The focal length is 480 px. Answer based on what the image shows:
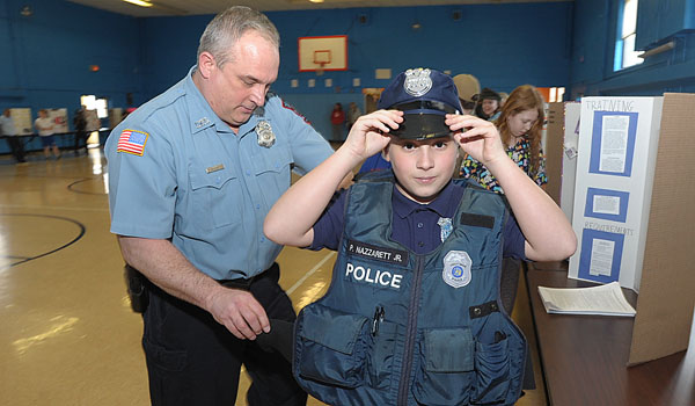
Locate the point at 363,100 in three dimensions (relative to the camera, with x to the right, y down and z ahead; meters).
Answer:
(0.52, -3.42, 16.02)

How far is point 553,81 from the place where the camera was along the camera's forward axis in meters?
14.5

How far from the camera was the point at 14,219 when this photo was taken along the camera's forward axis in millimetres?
5746

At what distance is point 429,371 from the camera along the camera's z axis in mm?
1015

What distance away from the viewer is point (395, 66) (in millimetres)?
15586

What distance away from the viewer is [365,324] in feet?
3.50

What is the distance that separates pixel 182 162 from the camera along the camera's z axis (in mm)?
1504

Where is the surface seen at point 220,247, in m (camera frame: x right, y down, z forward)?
(-0.42, 0.15, 1.58)

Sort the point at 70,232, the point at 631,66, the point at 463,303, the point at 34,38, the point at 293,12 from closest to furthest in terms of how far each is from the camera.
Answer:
the point at 463,303, the point at 70,232, the point at 631,66, the point at 34,38, the point at 293,12

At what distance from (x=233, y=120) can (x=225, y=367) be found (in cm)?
85

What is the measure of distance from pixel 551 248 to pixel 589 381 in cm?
38

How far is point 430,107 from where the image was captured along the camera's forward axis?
3.54ft

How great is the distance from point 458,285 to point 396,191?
0.91 feet

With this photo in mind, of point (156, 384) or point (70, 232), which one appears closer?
point (156, 384)

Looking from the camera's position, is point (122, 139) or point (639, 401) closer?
point (639, 401)

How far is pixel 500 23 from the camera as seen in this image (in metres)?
14.7

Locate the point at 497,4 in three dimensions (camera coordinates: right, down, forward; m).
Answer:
(4.55, -6.02, 14.57)

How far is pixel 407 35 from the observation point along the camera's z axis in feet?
50.3

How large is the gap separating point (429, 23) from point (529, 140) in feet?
43.7

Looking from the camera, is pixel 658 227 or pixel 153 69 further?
pixel 153 69

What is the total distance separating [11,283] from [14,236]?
1.58 metres

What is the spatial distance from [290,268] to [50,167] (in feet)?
29.5

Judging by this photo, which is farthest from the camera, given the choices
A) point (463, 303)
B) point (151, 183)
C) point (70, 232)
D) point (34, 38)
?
point (34, 38)
